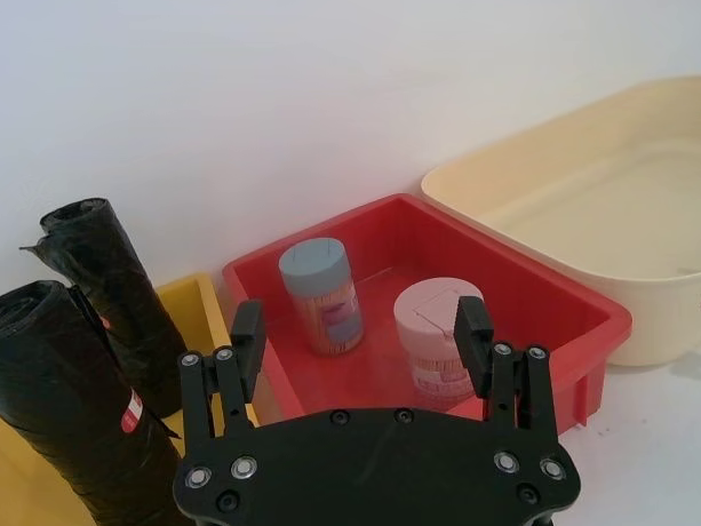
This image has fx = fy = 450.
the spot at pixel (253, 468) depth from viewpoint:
4.2 inches
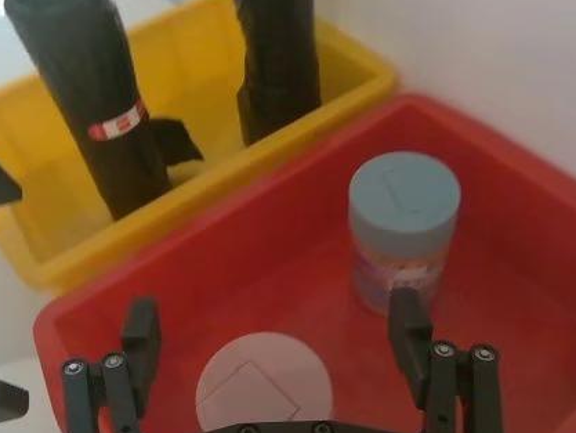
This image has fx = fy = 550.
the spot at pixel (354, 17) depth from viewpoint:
13.5 inches
